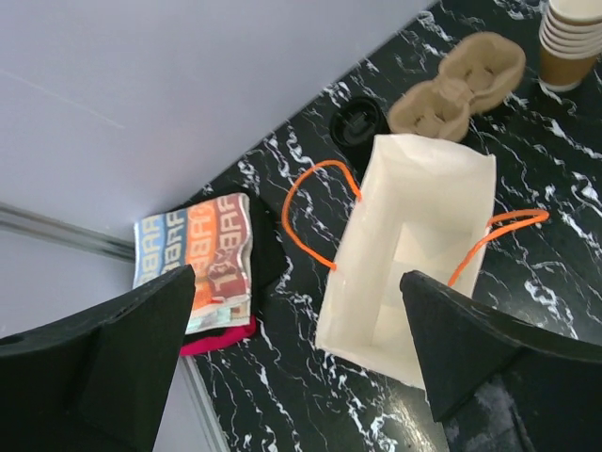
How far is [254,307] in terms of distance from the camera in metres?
0.65

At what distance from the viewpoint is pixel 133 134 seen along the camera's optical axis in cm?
60.0

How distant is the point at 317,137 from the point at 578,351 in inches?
26.66

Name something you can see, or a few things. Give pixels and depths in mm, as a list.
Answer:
- pale orange-handled paper bag [414,236]: 578 mm

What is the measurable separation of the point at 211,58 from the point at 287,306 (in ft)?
1.38

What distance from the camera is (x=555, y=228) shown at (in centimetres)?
51.7

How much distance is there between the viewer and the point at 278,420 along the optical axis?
0.59m

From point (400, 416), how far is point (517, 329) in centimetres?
51.1

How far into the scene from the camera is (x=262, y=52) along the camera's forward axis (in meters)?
0.60

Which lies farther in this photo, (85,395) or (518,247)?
(518,247)

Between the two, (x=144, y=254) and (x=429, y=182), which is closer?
(x=429, y=182)

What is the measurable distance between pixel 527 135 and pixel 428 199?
0.24 m

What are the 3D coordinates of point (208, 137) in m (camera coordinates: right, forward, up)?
(-0.176, 0.687, 0.173)

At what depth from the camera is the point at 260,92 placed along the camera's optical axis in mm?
666

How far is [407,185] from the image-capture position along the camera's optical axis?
437 millimetres

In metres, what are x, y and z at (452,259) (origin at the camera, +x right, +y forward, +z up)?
(0.225, 0.546, -0.045)

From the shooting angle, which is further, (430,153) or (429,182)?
(429,182)

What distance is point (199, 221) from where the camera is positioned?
27.91 inches
